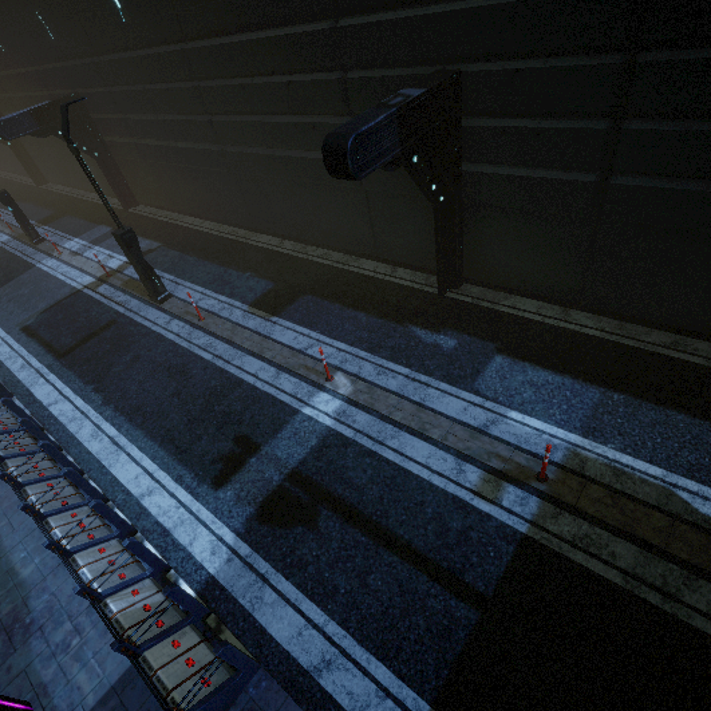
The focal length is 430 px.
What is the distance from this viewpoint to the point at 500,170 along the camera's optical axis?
31.0 ft

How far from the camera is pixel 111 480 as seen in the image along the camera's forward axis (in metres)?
9.06

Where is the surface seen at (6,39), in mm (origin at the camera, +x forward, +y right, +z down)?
(20248, -16050, -14426)

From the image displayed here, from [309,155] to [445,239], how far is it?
4.90 meters

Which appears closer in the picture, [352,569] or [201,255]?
[352,569]

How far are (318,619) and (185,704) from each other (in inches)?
78.7

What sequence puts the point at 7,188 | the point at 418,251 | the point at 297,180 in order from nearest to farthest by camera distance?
the point at 418,251, the point at 297,180, the point at 7,188

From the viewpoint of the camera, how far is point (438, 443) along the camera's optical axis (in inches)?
326

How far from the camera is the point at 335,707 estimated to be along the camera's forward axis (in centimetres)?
547

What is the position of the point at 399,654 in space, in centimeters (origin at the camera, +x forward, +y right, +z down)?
(580, 61, 420)

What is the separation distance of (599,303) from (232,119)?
11846mm

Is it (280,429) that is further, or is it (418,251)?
(418,251)

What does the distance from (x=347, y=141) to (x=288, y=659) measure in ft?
25.9

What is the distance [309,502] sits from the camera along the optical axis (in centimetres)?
781

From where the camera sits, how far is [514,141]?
8.87m

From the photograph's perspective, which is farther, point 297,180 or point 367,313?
point 297,180

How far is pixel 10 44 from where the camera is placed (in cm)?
2033

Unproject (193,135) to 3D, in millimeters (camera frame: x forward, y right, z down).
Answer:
(15469, -5730, -7693)

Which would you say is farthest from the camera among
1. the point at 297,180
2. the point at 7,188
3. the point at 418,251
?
the point at 7,188

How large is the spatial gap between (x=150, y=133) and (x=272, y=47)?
27.8ft

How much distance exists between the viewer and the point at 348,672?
18.8ft

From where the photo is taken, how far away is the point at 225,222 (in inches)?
715

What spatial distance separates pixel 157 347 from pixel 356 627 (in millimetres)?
9547
